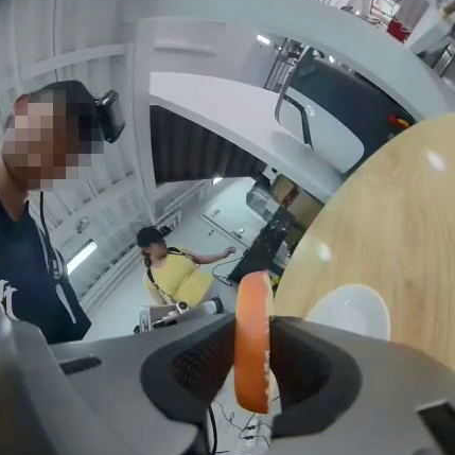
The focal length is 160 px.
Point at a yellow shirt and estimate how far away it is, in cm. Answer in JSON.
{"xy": [179, 277], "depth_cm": 93.0}
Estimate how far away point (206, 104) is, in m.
1.10
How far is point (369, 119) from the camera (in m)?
0.66
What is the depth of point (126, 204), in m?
1.87
